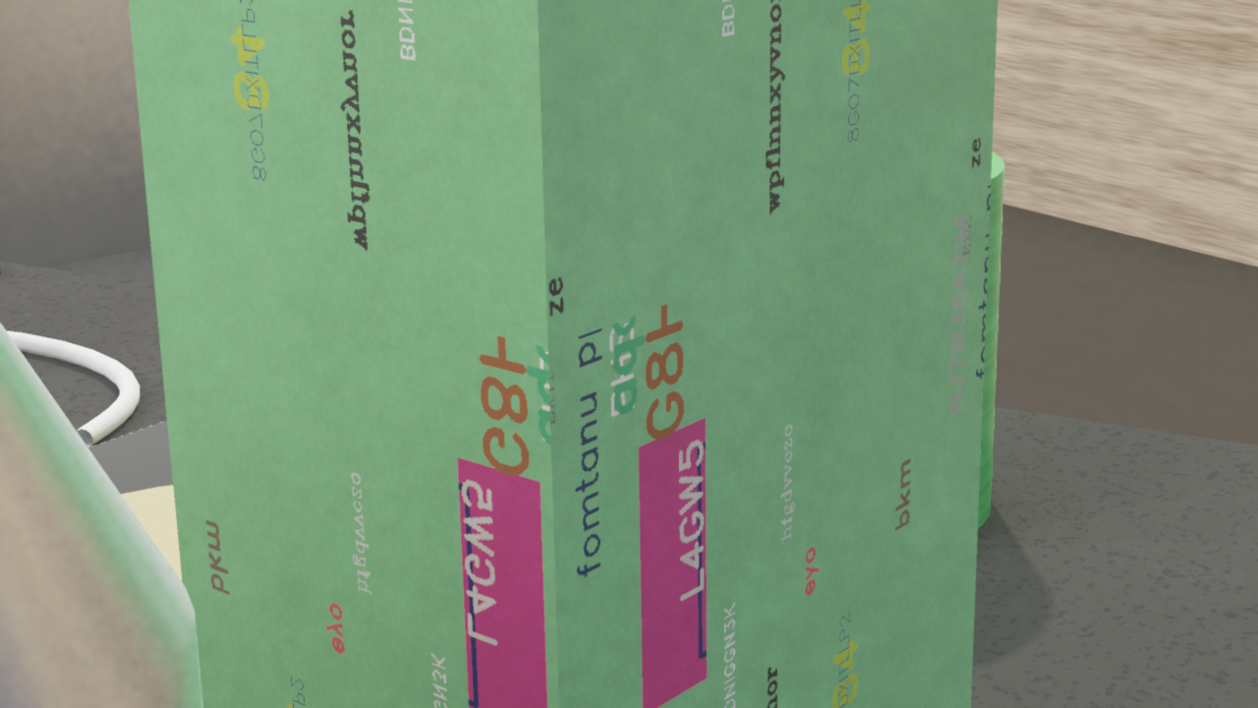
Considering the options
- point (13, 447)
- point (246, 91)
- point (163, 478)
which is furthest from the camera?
point (163, 478)

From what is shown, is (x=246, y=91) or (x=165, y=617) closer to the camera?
(x=165, y=617)

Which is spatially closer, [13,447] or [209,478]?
[13,447]

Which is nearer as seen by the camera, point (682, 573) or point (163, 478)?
point (682, 573)

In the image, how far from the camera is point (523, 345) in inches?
8.43

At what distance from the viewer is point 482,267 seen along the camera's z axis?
0.706 ft

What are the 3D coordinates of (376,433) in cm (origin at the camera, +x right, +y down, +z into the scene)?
(-2.9, 0.9, 23.3)

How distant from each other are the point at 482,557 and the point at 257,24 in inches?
2.56

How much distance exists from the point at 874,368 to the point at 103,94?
3.049 m

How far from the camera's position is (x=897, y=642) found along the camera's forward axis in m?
0.282

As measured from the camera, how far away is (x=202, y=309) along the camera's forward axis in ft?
0.815

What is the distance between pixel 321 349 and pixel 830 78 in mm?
69

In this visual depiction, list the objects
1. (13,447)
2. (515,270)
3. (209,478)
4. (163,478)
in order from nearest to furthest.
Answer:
(13,447) → (515,270) → (209,478) → (163,478)

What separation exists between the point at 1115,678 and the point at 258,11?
0.715 feet

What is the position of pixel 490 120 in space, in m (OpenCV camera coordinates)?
(-0.014, -0.024, 0.209)

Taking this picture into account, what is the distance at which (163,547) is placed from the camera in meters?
0.349

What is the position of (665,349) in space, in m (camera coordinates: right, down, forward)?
(0.004, -0.001, 0.228)

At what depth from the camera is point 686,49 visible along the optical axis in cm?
22.1

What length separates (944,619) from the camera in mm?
292

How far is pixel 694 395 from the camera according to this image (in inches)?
9.21

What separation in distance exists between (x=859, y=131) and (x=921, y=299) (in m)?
0.030

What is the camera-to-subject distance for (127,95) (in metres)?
3.187

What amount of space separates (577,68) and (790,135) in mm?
40
